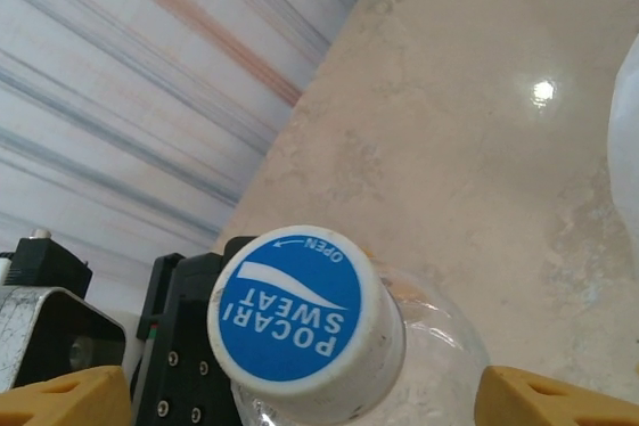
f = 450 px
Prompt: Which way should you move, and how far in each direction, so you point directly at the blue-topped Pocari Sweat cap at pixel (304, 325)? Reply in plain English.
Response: Move 0.0 inches to the right and 0.8 inches up to align with the blue-topped Pocari Sweat cap at pixel (304, 325).

